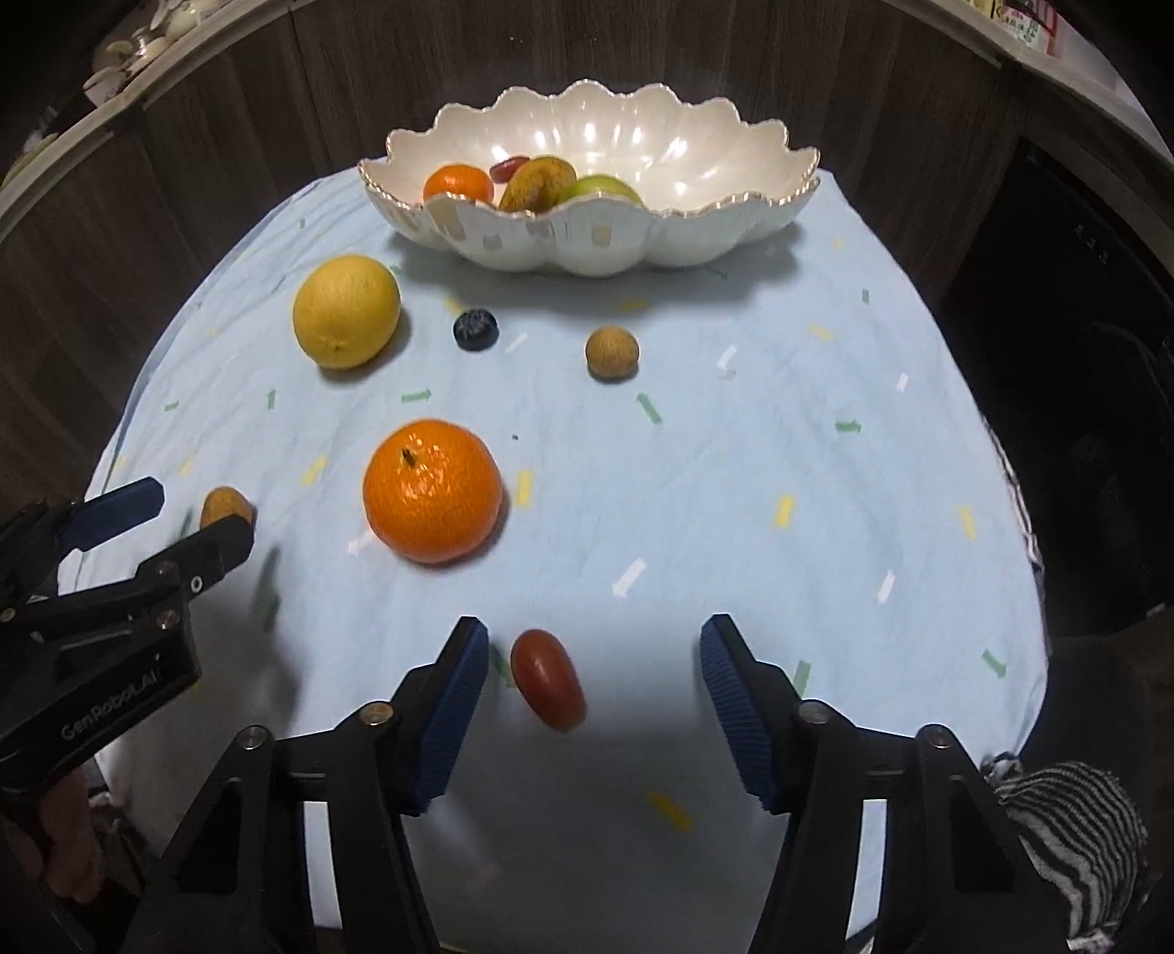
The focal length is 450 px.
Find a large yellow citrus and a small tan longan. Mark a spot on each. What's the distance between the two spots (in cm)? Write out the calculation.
Large yellow citrus: at (348, 303), depth ~ 16.3 cm
Small tan longan: at (613, 352), depth ~ 17.5 cm
Offset across the image ~ 11.8 cm
Depth offset = 17.5 - 16.3 = 1.2 cm
Total distance = sqrt(offset across the image**2 + depth offset**2) = sqrt(11.8**2 + 1.2**2) = 11.9 cm
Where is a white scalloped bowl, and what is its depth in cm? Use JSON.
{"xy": [719, 183], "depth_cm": 25.8}
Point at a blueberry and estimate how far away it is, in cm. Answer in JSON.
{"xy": [475, 332], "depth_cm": 19.1}
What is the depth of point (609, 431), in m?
0.174
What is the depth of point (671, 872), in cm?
10.1
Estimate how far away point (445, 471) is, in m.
0.130
